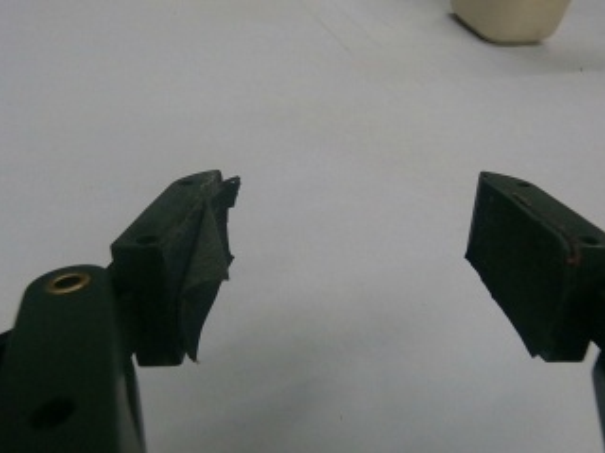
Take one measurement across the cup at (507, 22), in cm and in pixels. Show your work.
Real size ≈ 8.3 cm
Edge pixels: (462, 22), (558, 22)
Apparent size = 558 − 462 = 96 px
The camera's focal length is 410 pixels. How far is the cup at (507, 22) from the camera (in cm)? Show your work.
Depth = focal length × real size / apparent size = 410 × 8.3 / 96 = 35.4 cm
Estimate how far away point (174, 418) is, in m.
0.121
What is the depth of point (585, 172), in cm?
24.6
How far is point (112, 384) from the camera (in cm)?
5.3
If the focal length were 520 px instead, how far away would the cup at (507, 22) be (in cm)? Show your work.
Depth = focal length × real size / apparent size = 520 × 8.3 / 96 = 45.0 cm
